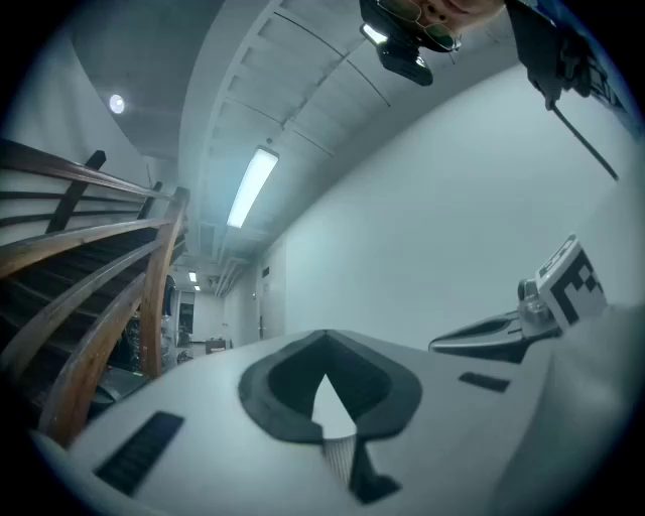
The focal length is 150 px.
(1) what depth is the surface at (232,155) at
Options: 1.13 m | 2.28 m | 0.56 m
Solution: 1.13 m
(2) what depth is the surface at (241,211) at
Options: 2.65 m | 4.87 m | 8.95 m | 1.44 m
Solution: 1.44 m
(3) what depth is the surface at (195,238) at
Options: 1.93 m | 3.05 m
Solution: 1.93 m
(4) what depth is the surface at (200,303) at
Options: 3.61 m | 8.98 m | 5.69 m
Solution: 3.61 m
